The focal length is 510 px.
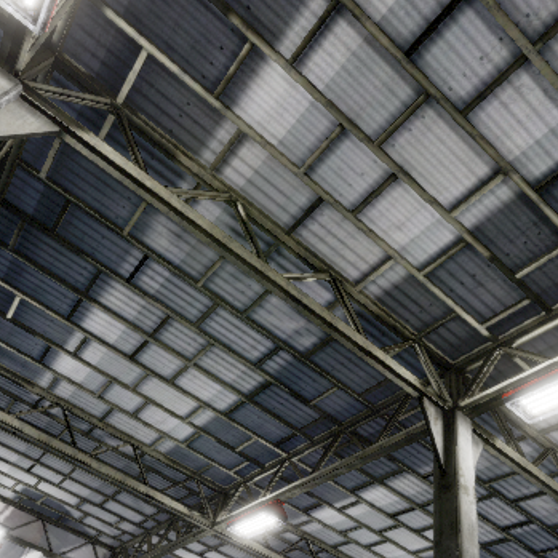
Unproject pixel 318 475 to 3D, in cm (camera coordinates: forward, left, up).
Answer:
(998, -82, -403)

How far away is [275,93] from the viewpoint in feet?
21.9

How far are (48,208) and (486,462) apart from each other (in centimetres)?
967

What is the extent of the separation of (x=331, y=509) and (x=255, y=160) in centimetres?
951

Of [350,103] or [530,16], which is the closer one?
[530,16]

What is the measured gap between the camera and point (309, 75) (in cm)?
645

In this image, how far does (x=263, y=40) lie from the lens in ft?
20.5

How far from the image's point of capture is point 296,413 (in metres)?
10.6

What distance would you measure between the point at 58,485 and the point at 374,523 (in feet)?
31.3

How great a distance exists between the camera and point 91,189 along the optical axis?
818 cm

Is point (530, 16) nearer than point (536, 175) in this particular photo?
Yes

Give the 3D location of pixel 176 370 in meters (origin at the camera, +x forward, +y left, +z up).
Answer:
(10.54, 2.11, -1.94)

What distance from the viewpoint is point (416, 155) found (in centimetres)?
673

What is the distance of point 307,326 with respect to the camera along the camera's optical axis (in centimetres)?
898

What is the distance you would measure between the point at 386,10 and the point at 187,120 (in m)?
2.81

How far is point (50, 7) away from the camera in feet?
16.8

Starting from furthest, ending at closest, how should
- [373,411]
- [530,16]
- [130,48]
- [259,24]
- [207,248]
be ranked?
[373,411]
[207,248]
[130,48]
[259,24]
[530,16]

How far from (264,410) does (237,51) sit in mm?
6890

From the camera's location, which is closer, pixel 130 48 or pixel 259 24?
pixel 259 24

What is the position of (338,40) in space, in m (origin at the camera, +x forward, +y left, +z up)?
(6.15, -0.69, 2.66)

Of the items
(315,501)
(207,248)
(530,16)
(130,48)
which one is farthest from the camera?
(315,501)

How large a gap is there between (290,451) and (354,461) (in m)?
2.65

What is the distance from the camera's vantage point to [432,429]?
740cm
